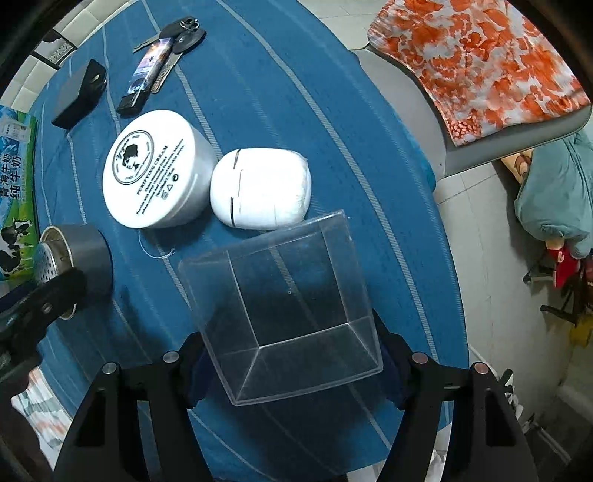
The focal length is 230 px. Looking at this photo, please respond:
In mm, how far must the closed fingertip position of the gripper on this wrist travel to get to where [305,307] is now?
7

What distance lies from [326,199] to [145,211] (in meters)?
0.102

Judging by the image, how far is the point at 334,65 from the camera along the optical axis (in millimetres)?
123

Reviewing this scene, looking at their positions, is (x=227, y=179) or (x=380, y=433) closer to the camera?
(x=227, y=179)

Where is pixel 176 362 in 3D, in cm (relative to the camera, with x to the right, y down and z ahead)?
(-4.5, 4.3, 7.1)

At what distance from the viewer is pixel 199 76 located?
0.123 meters

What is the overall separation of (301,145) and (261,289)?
90mm

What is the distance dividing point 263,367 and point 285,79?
177mm

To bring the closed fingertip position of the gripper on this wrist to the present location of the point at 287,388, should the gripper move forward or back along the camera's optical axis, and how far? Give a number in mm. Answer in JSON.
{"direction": "back", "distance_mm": 50}

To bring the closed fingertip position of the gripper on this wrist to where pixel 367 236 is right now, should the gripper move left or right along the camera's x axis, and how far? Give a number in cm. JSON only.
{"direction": "right", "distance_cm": 4.4}

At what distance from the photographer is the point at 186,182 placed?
0.097 m

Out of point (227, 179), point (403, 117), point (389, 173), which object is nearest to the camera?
point (227, 179)

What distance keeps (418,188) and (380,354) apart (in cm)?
10.9

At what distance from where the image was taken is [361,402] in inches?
5.67

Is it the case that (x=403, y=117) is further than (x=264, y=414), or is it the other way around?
(x=403, y=117)

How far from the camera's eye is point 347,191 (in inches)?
5.18

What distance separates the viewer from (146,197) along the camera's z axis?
0.097 metres

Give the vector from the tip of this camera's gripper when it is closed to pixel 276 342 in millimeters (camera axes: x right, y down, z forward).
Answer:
(-12, 21, 5)

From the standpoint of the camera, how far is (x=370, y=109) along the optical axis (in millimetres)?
127

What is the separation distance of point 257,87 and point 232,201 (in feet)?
0.283

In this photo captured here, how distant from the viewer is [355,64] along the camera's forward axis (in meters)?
0.123

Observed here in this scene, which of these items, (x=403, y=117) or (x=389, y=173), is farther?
(x=403, y=117)

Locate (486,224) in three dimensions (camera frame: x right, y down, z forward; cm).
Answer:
(95.3, -12.8, 82.4)

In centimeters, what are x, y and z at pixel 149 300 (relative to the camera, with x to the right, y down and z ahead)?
(-10.5, 3.7, 13.8)

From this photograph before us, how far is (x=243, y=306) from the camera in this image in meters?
0.132

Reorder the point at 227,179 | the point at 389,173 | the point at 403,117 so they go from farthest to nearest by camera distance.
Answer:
the point at 403,117
the point at 389,173
the point at 227,179

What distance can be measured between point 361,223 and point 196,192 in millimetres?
95
